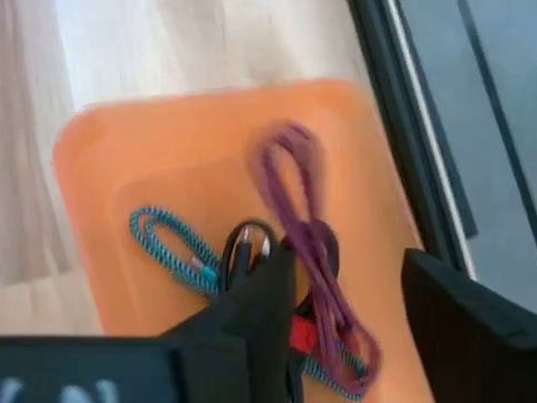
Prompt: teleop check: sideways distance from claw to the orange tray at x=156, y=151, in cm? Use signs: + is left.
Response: 8.8

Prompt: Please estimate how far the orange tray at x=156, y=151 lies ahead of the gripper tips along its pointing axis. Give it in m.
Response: 0.078

